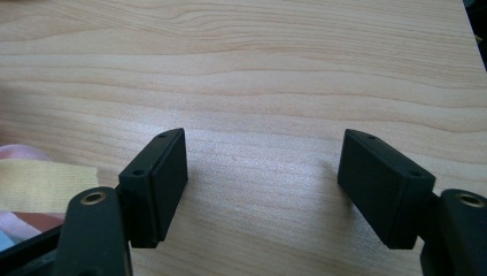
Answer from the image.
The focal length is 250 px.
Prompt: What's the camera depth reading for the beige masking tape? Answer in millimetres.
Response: 81 mm

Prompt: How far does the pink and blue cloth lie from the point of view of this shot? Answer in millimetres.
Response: 79 mm

